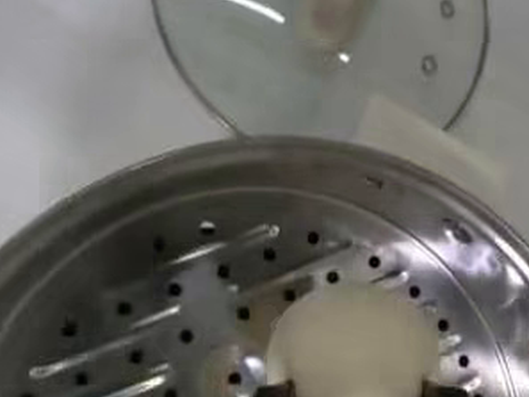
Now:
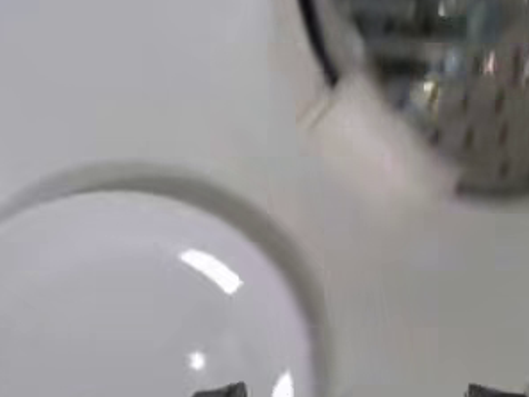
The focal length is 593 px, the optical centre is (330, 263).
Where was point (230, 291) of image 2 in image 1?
out of view
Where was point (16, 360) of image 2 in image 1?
out of view
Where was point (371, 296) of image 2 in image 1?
out of view
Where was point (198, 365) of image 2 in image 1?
out of view
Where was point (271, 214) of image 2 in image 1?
out of view
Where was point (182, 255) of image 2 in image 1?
out of view
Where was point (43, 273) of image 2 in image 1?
out of view
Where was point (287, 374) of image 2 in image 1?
out of view
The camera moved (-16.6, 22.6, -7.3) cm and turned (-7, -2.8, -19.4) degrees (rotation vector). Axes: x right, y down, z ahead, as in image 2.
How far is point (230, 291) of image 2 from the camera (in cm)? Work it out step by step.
Same point in image 1: out of view, so can't triangulate
Depth by eye ≈ 49.1 cm
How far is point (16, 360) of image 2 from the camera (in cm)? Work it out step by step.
Same point in image 1: out of view, so can't triangulate
Depth by eye ≈ 46.6 cm
